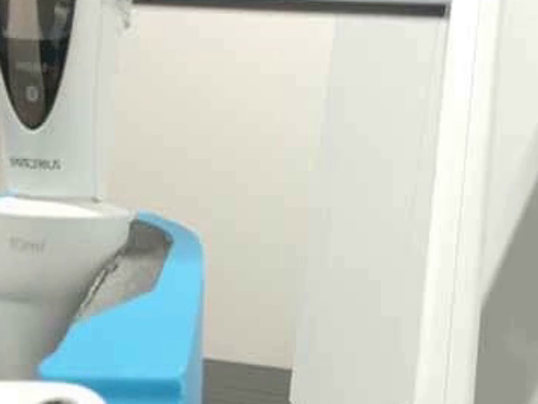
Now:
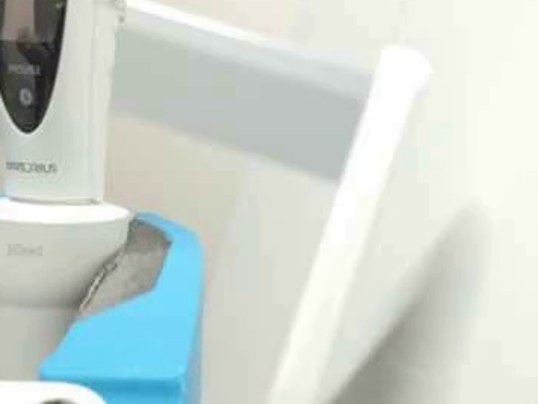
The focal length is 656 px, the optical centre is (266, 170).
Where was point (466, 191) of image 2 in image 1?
out of view
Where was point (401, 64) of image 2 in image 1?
out of view
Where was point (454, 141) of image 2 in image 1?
out of view
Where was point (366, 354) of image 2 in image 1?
[504, 247]
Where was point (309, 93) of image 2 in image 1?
out of view
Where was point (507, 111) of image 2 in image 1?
out of view
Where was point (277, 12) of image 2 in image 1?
[302, 67]
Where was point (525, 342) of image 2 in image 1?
out of view
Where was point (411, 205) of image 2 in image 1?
[515, 73]
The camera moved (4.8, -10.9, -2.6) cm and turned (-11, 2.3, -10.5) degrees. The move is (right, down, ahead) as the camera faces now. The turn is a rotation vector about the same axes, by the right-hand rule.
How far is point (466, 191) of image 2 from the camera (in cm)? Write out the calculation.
Same point in image 1: out of view, so can't triangulate
Depth ≈ 31.9 cm
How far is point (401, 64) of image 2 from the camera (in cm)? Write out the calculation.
Same point in image 1: out of view, so can't triangulate
Depth ≈ 27.1 cm
